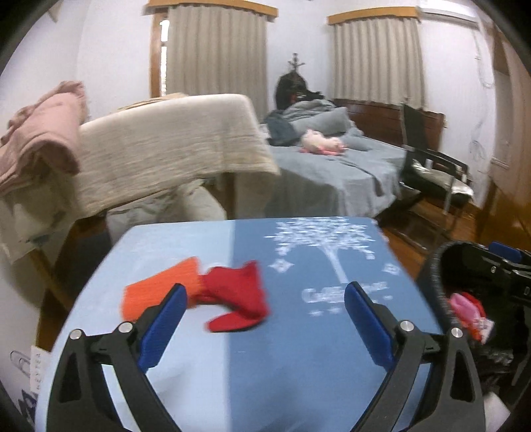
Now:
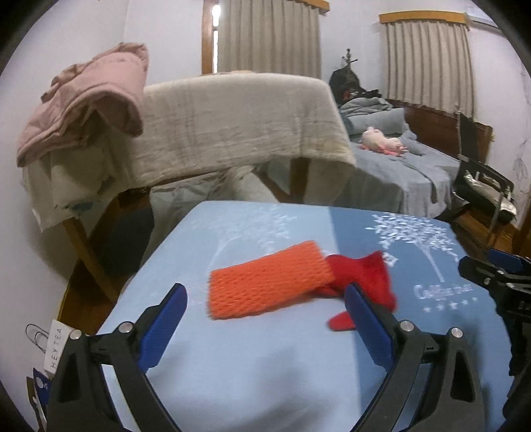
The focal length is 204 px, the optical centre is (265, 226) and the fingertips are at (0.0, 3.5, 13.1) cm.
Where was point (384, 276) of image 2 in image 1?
[256, 284]
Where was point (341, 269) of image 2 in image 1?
[218, 279]
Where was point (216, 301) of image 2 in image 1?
[127, 310]
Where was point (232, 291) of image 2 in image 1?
[137, 301]
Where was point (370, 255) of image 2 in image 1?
[247, 265]
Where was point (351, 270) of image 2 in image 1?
[226, 280]
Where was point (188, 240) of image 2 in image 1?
[115, 263]
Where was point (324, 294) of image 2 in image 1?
[205, 301]
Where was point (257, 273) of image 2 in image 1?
[152, 286]
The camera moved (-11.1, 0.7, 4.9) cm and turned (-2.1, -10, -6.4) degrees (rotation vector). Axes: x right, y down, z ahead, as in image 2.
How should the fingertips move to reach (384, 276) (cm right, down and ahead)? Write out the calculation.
Match in image 1: (256, 284)
Lens distortion: too large to triangulate
Estimated depth ≈ 19.9 cm
Right of the camera ≈ 13.6 cm
Down from the camera ≈ 5.8 cm
From the fingertips = (right, down, depth) − fingertips = (13.6, 5.8, 19.9) − (0.0, 3.5, 13.1) = (13.6, 2.3, 6.8) cm
Between the fingers? no
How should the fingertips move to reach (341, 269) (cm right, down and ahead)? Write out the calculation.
Match in image 1: (218, 279)
Lens distortion: too large to triangulate
Estimated depth ≈ 21.7 cm
Right of the camera ≈ 8.7 cm
Down from the camera ≈ 4.9 cm
From the fingertips = (right, down, depth) − fingertips = (8.7, 4.9, 21.7) − (0.0, 3.5, 13.1) = (8.7, 1.4, 8.6) cm
Between the fingers? no
